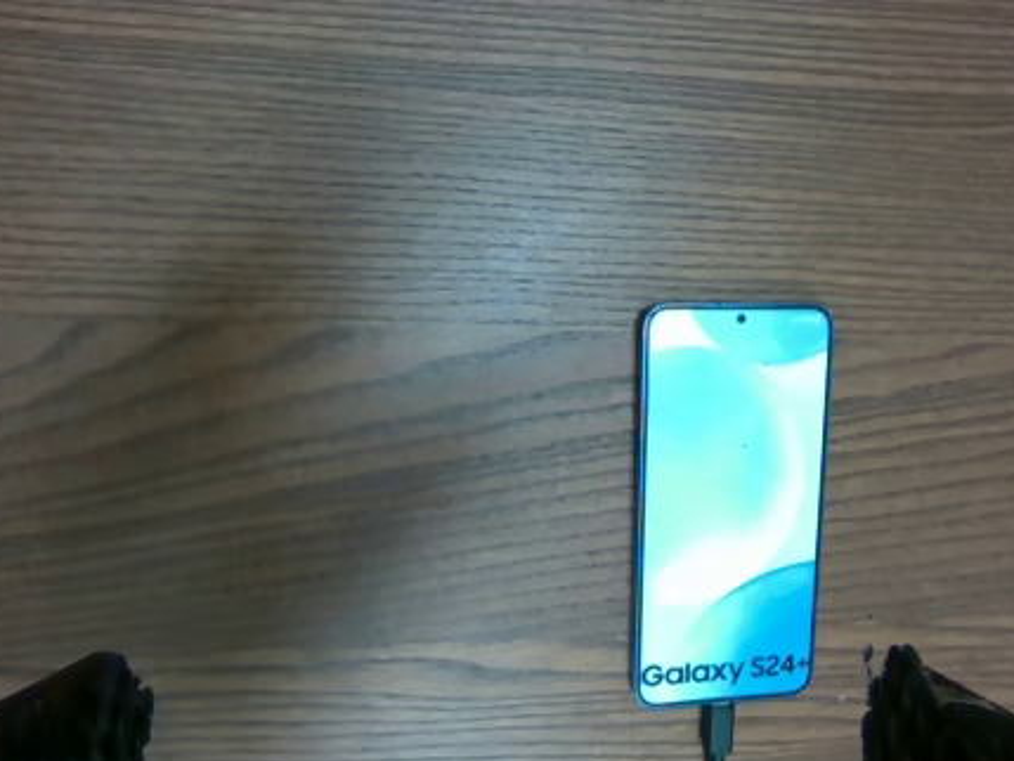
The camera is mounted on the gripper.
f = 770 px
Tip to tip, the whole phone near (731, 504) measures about 16 centimeters.
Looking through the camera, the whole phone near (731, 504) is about 30 centimeters away.
